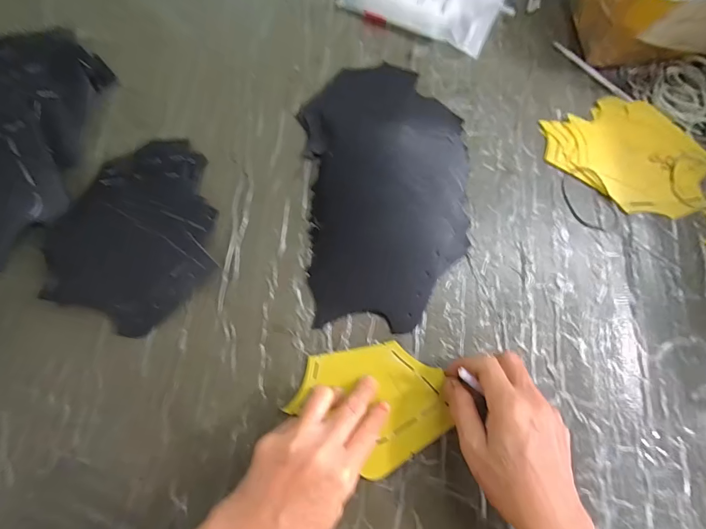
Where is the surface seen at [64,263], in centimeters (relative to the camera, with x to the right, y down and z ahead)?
(-26.0, -0.1, 33.9)

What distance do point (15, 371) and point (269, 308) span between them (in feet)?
0.736

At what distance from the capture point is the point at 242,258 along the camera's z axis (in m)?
0.370

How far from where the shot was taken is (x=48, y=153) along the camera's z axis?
0.365m

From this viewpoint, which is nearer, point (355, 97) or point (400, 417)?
point (400, 417)

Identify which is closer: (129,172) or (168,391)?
(168,391)

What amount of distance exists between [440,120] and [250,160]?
0.671ft

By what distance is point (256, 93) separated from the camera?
0.419 metres

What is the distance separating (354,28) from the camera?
1.439ft

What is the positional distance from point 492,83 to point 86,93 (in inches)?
17.16

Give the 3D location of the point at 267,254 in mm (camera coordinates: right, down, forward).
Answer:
(-84, -10, 370)

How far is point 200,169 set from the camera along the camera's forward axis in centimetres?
39.0

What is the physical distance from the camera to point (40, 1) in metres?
0.442

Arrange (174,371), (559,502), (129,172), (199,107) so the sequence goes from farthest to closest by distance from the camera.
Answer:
(199,107)
(129,172)
(174,371)
(559,502)

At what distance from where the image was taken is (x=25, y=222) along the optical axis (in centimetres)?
35.9

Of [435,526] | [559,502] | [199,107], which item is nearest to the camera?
[559,502]

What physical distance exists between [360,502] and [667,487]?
9.91 inches

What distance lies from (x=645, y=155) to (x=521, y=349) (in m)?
0.239

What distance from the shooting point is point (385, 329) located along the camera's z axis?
34.7cm

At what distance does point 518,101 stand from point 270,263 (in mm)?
318

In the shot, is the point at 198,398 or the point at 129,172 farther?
the point at 129,172

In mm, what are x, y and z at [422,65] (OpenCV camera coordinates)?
(78, -225, 425)

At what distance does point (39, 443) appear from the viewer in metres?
0.319
